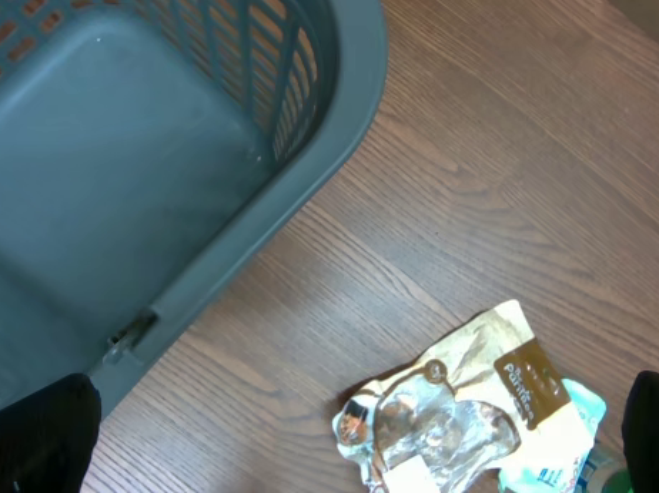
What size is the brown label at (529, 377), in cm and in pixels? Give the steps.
True size: about 6.8 cm
Edges: (515, 349), (549, 413)
Apparent size = sqrt((549 - 515)^2 + (413 - 349)^2) = 72 px
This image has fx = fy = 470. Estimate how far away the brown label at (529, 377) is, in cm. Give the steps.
Distance = focal length * true size / apparent size = 470 * 6.8 / 72 = 44.4 cm
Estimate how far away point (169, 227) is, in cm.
43.1
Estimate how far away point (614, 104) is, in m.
0.500
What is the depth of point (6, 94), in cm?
41.4
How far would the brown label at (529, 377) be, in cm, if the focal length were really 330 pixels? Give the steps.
Distance = focal length * true size / apparent size = 330 * 6.8 / 72 = 31.2 cm
